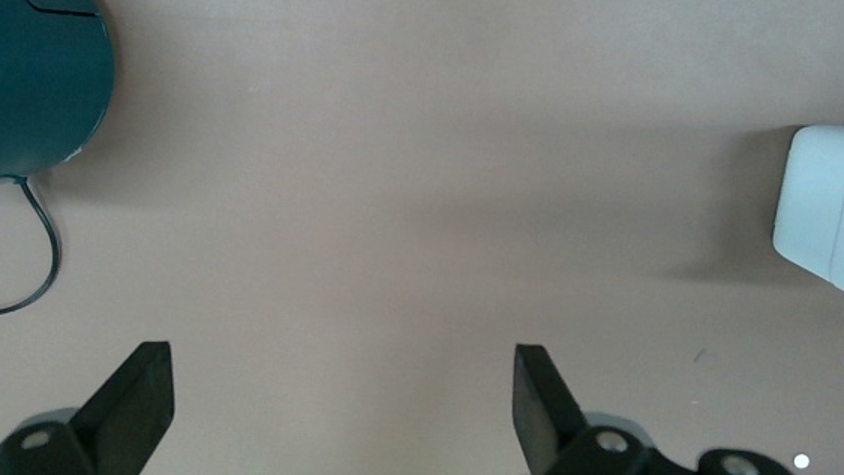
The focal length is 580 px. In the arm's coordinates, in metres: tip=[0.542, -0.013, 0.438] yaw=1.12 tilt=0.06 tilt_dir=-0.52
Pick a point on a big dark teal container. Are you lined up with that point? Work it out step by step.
Big dark teal container: pixel (3, 59)
Where the gripper would land: (371, 159)
Offset right in the picture ≈ -0.257 m
Offset up in the picture ≈ 0.102 m
Picture right, in the arm's axes = (cos(yaw), sin(yaw)) = (cos(1.12), sin(1.12)) = (0.436, 0.900)
Picture up, in the arm's axes = (-sin(yaw), cos(yaw)) = (-0.900, 0.436)
Move = offset right × picture right + offset up × picture up = -0.257 × (0.436, 0.900) + 0.102 × (-0.900, 0.436) = (-0.204, -0.187) m
Goal = tip + move = (0.542, -0.013) + (-0.204, -0.187) = (0.338, -0.200) m
Length of the move = √((-0.204)² + (-0.187)²) = 0.277 m
Lined up (within 0.02 m)? 0.277 ≥ 0.02, so no
